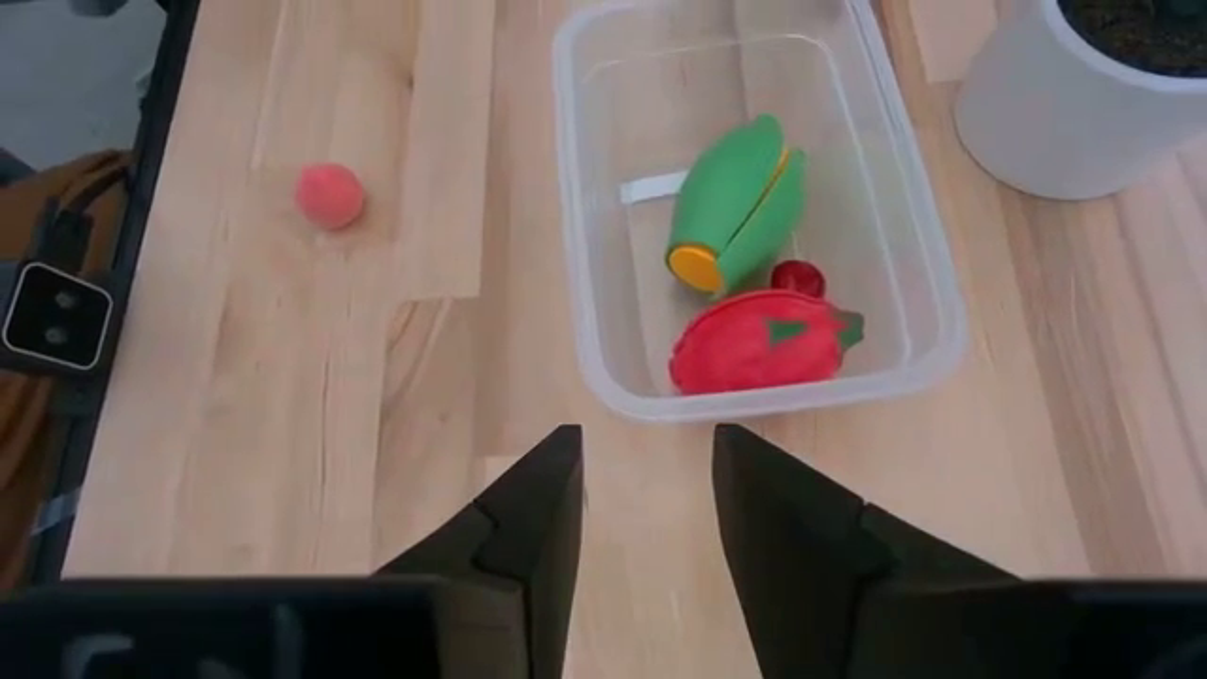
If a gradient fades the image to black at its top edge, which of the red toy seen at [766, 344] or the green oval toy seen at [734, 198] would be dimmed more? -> The green oval toy
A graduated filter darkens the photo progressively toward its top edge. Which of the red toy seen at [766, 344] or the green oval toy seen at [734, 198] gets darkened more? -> The green oval toy
